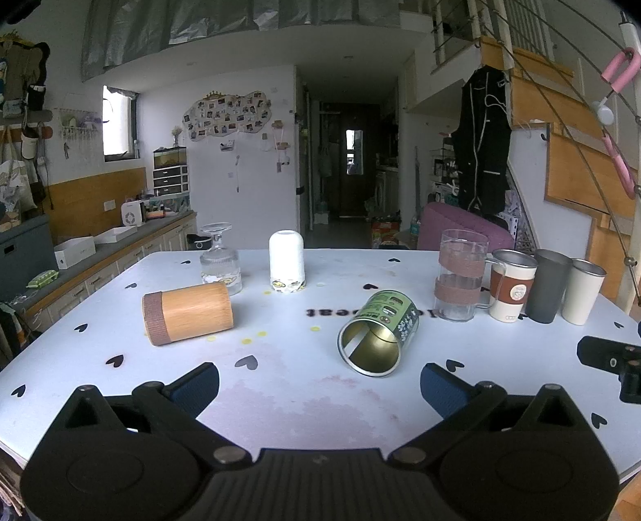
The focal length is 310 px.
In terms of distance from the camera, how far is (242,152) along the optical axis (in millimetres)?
2690

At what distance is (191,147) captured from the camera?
2.669 m

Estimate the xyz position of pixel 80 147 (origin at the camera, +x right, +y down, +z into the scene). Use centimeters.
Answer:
(-185.8, -95.1, 173.5)

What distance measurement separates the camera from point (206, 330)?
37.6cm

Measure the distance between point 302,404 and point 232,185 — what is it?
9.126 ft

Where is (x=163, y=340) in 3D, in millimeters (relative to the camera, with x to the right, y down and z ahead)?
(-204, 99, 351)

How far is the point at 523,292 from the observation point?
1.253 feet

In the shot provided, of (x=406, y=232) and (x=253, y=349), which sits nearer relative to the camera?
(x=253, y=349)

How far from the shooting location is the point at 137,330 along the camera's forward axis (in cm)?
39.9

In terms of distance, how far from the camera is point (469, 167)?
117.7 cm

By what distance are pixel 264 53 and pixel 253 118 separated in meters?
0.670

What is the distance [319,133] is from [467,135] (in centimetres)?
316.6

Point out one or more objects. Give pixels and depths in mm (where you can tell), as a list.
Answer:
- green printed metal cup (377, 332)
- white table (303, 388): 298 mm
- bamboo cup (187, 312): 356 mm
- stemmed glass (220, 257)
- white cup (286, 262): 509 mm

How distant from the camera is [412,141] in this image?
2.529m

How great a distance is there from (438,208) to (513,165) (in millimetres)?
517

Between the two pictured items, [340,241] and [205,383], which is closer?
[205,383]

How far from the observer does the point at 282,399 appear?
282 mm

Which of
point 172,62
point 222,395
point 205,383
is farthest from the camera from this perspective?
point 172,62
